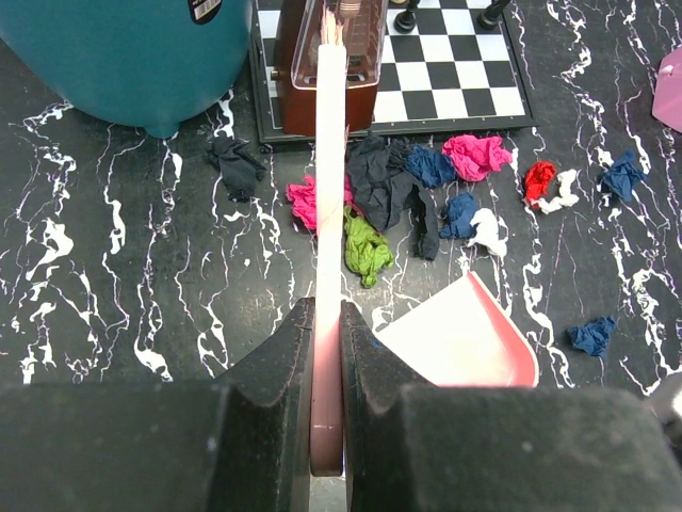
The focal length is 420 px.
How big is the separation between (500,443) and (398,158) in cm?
40.6

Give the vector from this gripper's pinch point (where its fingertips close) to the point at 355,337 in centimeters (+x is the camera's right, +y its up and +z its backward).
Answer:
(0.8, -0.2, 4.3)

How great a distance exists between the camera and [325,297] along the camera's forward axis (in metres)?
0.132

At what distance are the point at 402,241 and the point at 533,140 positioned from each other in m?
0.212

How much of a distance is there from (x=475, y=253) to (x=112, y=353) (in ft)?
1.206

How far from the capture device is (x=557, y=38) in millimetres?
532

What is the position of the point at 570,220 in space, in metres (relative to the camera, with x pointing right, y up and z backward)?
(0.271, 0.045, -0.473)

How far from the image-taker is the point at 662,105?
0.516m

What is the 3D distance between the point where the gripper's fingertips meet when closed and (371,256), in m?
0.259

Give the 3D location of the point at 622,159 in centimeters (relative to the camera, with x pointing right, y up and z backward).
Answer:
(33.9, 11.7, -48.2)

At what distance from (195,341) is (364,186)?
0.213m

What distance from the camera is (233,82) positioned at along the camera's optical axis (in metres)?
0.415

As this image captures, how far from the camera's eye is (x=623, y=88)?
1.742 feet

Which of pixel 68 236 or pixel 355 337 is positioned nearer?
pixel 355 337

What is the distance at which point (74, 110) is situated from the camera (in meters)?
0.411

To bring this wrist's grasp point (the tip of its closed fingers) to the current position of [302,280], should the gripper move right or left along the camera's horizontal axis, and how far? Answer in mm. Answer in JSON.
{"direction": "left", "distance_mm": 28}

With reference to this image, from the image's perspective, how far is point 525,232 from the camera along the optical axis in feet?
1.510

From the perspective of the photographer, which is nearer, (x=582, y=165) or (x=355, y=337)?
(x=355, y=337)

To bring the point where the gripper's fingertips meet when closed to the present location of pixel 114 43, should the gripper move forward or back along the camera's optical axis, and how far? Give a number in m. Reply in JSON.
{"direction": "forward", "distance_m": 0.129}

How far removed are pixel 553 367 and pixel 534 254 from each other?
0.121 m

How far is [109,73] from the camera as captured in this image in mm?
308

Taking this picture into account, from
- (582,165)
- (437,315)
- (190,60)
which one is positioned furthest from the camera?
(582,165)

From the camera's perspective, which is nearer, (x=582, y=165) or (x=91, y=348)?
(x=91, y=348)

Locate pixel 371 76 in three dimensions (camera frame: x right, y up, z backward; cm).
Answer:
(3.4, 16.4, -37.3)

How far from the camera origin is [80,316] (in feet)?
1.214

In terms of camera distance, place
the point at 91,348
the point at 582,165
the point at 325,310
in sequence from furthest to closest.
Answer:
the point at 582,165
the point at 91,348
the point at 325,310

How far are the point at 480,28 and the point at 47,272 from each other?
1.742 ft
